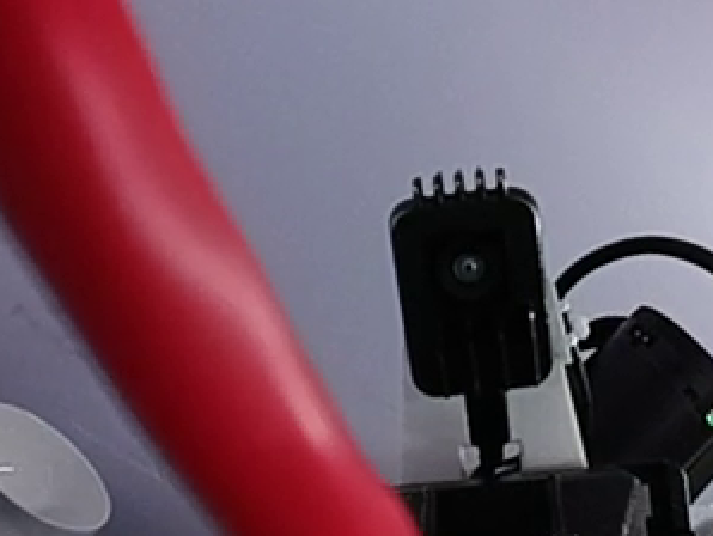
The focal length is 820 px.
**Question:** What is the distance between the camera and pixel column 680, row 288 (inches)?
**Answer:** 25.2 in

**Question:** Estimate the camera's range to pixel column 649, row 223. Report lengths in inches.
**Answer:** 25.3 in

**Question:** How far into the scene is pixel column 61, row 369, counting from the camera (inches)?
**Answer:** 26.6 in

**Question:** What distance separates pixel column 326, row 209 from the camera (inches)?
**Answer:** 25.9 in

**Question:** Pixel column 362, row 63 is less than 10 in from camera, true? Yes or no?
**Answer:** no

